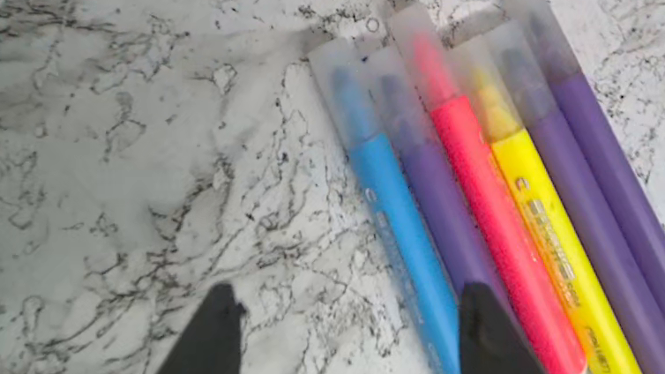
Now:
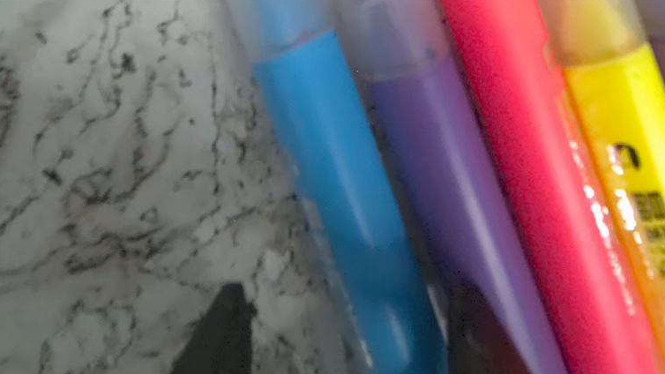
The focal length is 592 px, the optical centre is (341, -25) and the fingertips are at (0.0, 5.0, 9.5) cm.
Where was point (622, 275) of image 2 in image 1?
[528, 244]
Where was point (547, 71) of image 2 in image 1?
[481, 145]
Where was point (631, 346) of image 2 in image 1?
[536, 279]
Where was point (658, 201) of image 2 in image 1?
[539, 204]
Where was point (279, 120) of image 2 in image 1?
[362, 178]
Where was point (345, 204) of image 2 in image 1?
[398, 220]
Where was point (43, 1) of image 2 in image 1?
[245, 129]
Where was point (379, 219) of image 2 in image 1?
[413, 226]
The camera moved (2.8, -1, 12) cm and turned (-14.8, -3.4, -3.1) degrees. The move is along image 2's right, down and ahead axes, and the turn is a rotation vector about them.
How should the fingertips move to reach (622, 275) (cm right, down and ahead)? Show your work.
In image 1: (528, 244)
Lens distortion: small
Corrected for the turn = (528, 244) rotated by (14.8, 3.4, 3.1) degrees = (541, 89)
Shift in y = 89 - 275 = -186 px
Pixels from centre = 89 - (-25) = 114 px
Depth = (focal length × move down - pixels from centre × move ahead) / shift = (592 × (-1) - 114 × 12) / (-186) = (-592 - 1368) / (-186) = -1960 / (-186) = 10.5 cm
Right of the camera ≈ 5.0 cm
Down from the camera ≈ 5.0 cm
From the fingertips = (right, down, depth) - fingertips = (5.0, 5.0, 10.5) - (0.0, 5.0, 9.5) = (5.0, 0.0, 1.0) cm
Between the fingers? maybe
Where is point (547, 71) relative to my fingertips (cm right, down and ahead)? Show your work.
In image 1: (481, 145)
Lens distortion: small, but non-square pixels can throw off triangulation
Estimated depth ≈ 9.9 cm
Right of the camera = (x - centre x) × depth / focal length = (547 - 341) × 9.9 / 592 = 3.4 cm
Down from the camera = (y - centre y) × depth / focal length = (71 - (-25)) × 9.9 / 592 = 1.6 cm
From the fingertips = (right, down, depth) - fingertips = (3.4, 1.6, 9.9) - (0.0, 5.0, 9.5) = (3.4, -3.4, 0.4) cm
Between the fingers? no
